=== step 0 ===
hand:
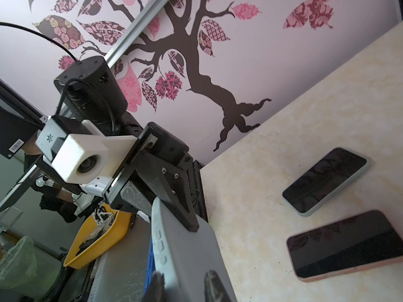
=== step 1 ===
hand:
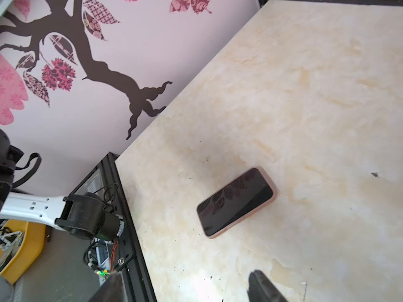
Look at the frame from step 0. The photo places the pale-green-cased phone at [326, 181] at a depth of forty centimetres.
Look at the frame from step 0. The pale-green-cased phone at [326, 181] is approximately seven centimetres in width.
